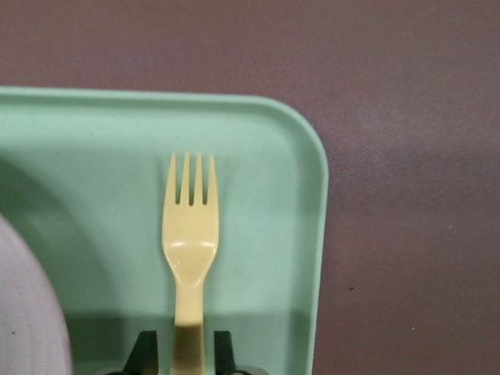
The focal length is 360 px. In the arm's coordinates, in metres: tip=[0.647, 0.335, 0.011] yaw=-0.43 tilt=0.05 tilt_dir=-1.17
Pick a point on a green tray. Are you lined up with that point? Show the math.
Green tray: pixel (71, 162)
Going straight down, the gripper lands at: (185, 350)
Offset right in the image ≈ -0.048 m
Offset up in the image ≈ 0.086 m
Image right, in the arm's axes = (cos(yaw), sin(yaw)) = (cos(-0.43), sin(-0.43)) = (0.909, -0.417)
Image up, in the arm's axes = (-sin(yaw), cos(yaw)) = (0.417, 0.909)
Move = offset right · image right + offset up · image up = -0.048 · (0.909, -0.417) + 0.086 · (0.417, 0.909) = (-0.008, 0.098) m
New position = tip + move = (0.647, 0.335) + (-0.008, 0.098) = (0.639, 0.433) m
Length of the move = √((-0.008)² + 0.098²) = 0.098 m
Lined up (within 0.02 m)? 0.098 ≥ 0.02, so no
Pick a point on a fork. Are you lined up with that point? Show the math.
Fork: pixel (191, 224)
Going straight down, the gripper lands at: (185, 350)
Offset right in the image ≈ 0.004 m
Offset up in the image ≈ 0.059 m
Image right, in the arm's axes = (cos(yaw), sin(yaw)) = (cos(-0.43), sin(-0.43)) = (0.909, -0.417)
Image up, in the arm's axes = (-sin(yaw), cos(yaw)) = (0.417, 0.909)
Move = offset right · image right + offset up · image up = 0.004 · (0.909, -0.417) + 0.059 · (0.417, 0.909) = (0.028, 0.052) m
New position = tip + move = (0.647, 0.335) + (0.028, 0.052) = (0.675, 0.387) m
Length of the move = √(0.028² + 0.052²) = 0.059 m
Lined up (within 0.02 m)? 0.059 ≥ 0.02, so no
